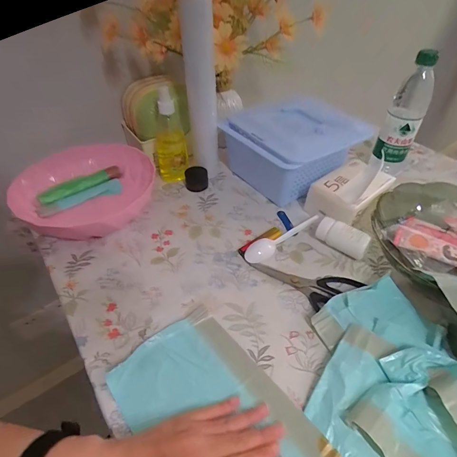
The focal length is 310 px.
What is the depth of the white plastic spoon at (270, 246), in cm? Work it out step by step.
Edge pixels: (245, 260), (321, 216)
Actual span parallel to the image plane ≈ 14.4 cm
Span in pixels = sqrt((321 - 245)^2 + (260 - 216)^2) = 88 px
Distance = focal length * actual span / span in pixels = 310 * 14.4 / 88 = 50.7 cm
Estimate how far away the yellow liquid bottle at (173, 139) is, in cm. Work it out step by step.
Edge pixels: (163, 85), (175, 181)
Actual span parallel to the image plane ≈ 18.2 cm
Span in pixels = sqrt((175 - 163)^2 + (181 - 85)^2) = 97 px
Distance = focal length * actual span / span in pixels = 310 * 18.2 / 97 = 58.2 cm
